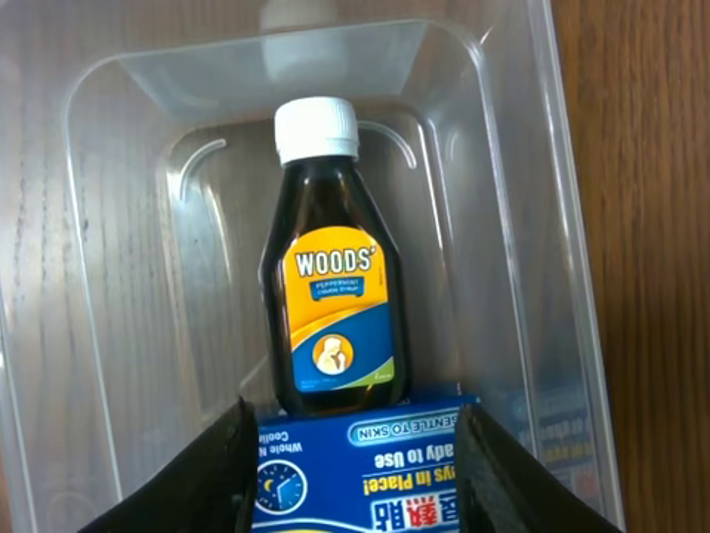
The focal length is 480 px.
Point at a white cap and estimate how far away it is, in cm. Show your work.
Position in the image: (317, 125)
Edge pixels: (276, 132), (356, 125)
Apparent size = sqrt((356 - 276)^2 + (132 - 125)^2) = 80 px
Actual size ≈ 2.9 cm
Depth = focal length * actual size / apparent size = 480 * 2.9 / 80 = 17.4 cm
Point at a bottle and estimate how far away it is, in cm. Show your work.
Position in the image: (329, 268)
Edge pixels: (306, 98), (349, 410)
Apparent size = sqrt((349 - 306)^2 + (410 - 98)^2) = 315 px
Actual size ≈ 11.2 cm
Depth = focal length * actual size / apparent size = 480 * 11.2 / 315 = 17.1 cm
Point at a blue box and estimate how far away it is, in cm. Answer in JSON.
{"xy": [355, 474], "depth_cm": 16.2}
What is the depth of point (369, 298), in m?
0.166
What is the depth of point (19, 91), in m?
0.196
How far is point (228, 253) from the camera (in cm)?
20.2
